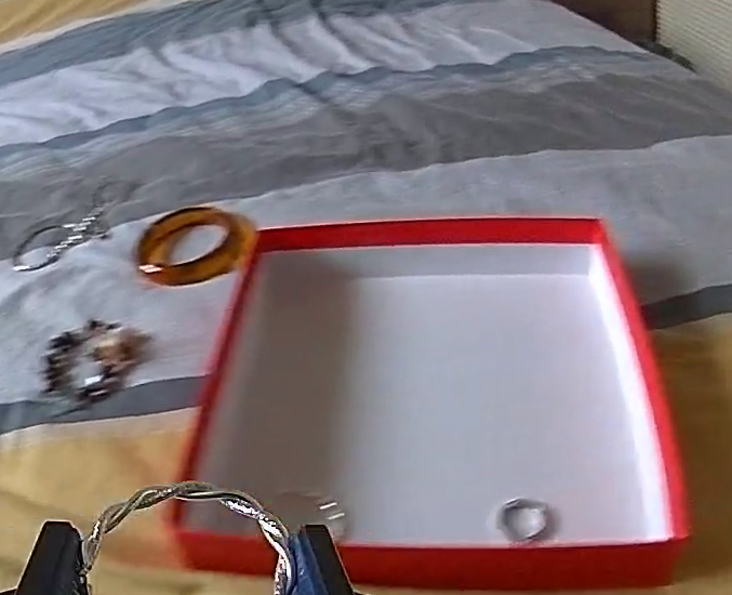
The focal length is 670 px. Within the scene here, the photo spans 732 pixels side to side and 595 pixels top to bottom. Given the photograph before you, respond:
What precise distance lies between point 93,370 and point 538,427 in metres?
0.244

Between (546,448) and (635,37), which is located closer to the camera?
(546,448)

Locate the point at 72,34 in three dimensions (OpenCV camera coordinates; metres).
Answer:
(-0.539, -0.534, 1.147)

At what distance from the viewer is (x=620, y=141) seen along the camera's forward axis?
0.511 metres

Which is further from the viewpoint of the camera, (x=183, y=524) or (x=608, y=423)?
(x=608, y=423)

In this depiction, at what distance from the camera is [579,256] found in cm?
37.5

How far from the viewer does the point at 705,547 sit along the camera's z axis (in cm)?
23.7

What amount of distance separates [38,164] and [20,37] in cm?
85.0

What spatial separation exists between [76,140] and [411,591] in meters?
0.601

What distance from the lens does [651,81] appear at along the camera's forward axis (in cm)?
62.2

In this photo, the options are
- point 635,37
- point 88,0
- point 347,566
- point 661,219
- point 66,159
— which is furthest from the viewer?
point 635,37

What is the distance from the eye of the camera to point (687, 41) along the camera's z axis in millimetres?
1512

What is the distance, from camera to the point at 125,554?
258 millimetres

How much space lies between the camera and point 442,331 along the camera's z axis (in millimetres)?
357

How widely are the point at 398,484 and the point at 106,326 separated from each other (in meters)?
0.209

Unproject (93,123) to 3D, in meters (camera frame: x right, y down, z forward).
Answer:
(-0.296, -0.203, 0.690)

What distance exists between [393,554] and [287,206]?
295 mm

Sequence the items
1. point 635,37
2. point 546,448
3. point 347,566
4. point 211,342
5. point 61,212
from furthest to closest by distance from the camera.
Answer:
point 635,37 > point 61,212 > point 211,342 > point 546,448 > point 347,566

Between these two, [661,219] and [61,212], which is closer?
[661,219]

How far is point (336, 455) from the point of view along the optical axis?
300 millimetres

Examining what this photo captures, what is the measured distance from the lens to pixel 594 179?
0.461 meters

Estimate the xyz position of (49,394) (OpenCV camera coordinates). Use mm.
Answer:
(-177, 54, 343)

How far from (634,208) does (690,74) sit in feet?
1.127
